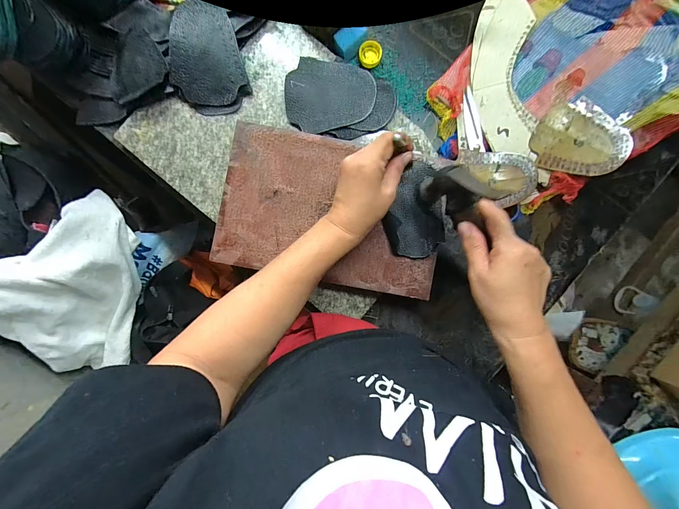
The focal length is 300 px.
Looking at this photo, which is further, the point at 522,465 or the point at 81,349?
the point at 81,349

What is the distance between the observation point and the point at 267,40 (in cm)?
40.0

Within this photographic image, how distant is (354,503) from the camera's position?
6.07 inches

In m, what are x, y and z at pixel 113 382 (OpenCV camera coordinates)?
(-0.162, 0.091, 0.215)

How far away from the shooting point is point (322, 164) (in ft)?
1.249

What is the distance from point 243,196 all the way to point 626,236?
1441 millimetres

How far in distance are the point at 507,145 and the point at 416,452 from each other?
38.1 centimetres

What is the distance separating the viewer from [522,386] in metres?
0.271

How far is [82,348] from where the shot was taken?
59.9 centimetres

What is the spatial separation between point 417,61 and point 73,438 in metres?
0.521

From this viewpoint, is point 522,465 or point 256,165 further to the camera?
point 256,165

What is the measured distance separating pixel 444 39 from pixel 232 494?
53.9cm

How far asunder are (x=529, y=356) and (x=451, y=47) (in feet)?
1.347

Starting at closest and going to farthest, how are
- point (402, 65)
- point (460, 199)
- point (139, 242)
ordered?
point (460, 199)
point (402, 65)
point (139, 242)

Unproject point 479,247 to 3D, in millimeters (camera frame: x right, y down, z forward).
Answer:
(139, -8, 300)

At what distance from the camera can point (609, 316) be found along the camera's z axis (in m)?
0.938

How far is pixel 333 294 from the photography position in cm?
40.4

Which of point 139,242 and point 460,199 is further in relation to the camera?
point 139,242

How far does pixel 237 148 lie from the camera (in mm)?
380

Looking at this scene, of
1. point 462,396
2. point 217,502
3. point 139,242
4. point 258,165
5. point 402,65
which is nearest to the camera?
point 217,502

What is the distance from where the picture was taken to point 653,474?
19.00 inches

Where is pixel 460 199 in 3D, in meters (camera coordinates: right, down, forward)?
(0.123, -0.056, 0.307)

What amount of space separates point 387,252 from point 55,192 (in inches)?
25.93
